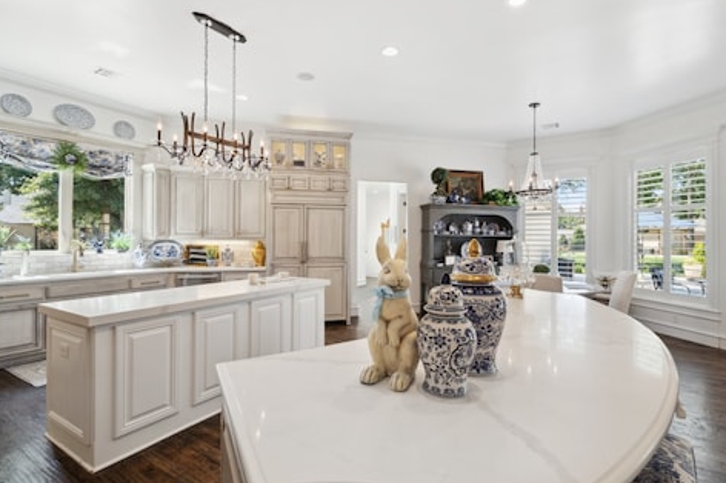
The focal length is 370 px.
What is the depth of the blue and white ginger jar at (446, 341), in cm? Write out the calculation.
Opposite edges: (446, 285), (446, 398)
Real size ≈ 28.5 cm
Size in pixels = 398 − 285 = 113 px
Distance from the camera = focal length × real size / size in pixels = 370 × 28.5 / 113 = 93.3 cm
